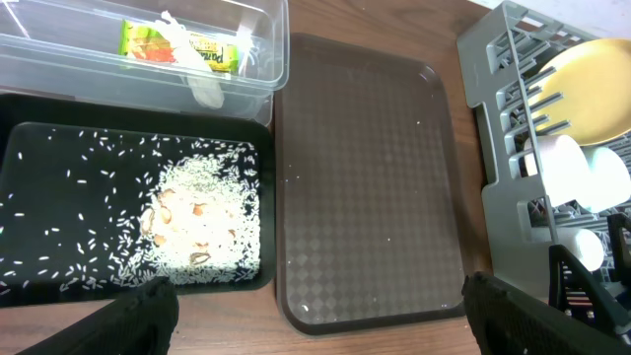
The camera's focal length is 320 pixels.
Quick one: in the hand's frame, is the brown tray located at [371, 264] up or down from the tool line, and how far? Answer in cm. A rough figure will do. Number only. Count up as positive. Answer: -21
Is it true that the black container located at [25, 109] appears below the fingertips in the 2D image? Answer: no
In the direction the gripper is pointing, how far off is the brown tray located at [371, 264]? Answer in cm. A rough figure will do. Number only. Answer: 25
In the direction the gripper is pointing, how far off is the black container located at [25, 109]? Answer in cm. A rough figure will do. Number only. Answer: 23
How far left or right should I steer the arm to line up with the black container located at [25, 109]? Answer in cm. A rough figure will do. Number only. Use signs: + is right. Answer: -28
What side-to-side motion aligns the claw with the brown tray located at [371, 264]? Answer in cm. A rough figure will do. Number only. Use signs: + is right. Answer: 7
